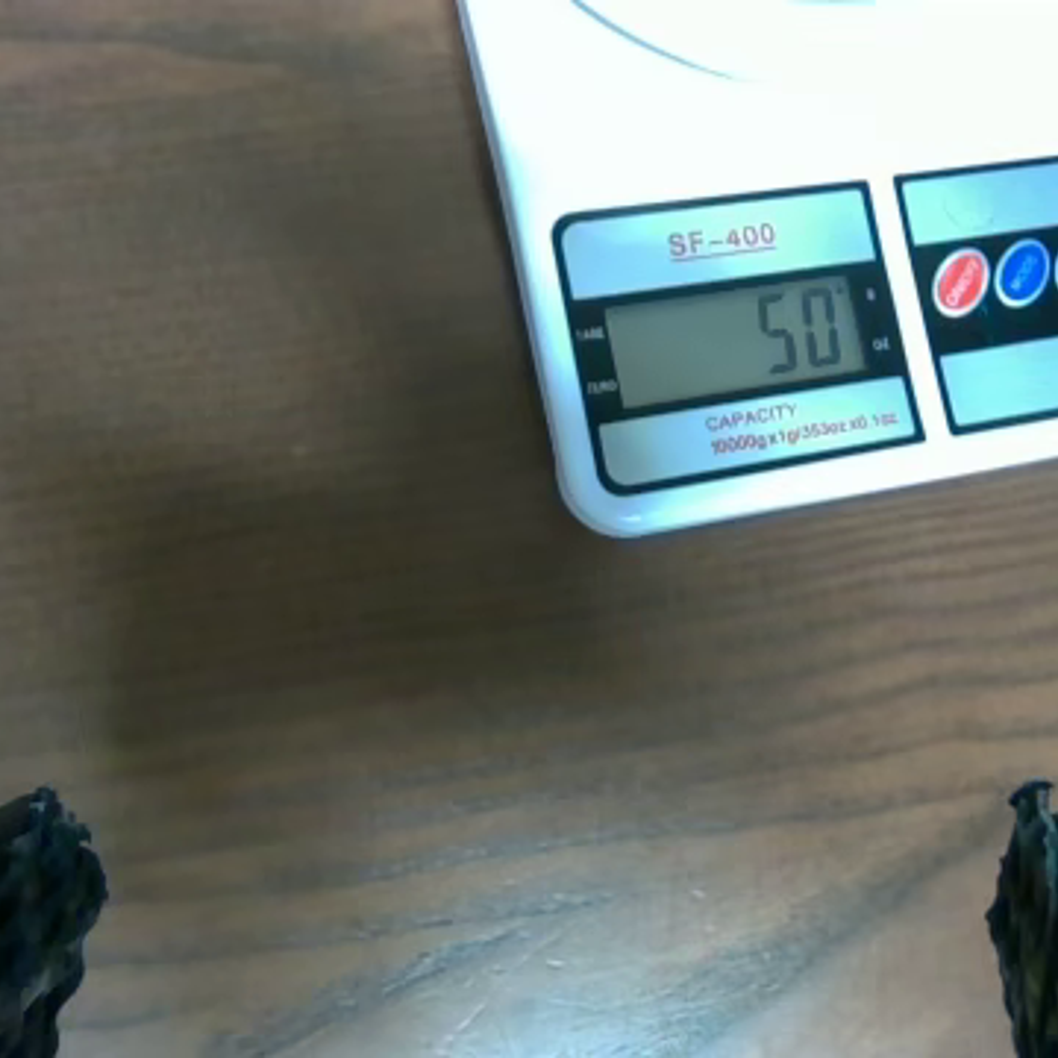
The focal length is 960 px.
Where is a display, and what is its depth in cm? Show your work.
Pixel: (765, 336)
Opposite edges: (614, 358), (852, 322)
Span in pixels = sqrt((852 - 614)^2 + (358 - 322)^2) = 241 px
Actual span ≈ 5.0 cm
Depth = focal length * actual span / span in pixels = 960 * 5.0 / 241 = 19.9 cm
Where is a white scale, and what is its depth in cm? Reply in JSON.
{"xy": [871, 268], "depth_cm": 19.4}
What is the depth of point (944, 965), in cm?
18.4
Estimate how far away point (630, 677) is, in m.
0.188
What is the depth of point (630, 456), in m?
0.182
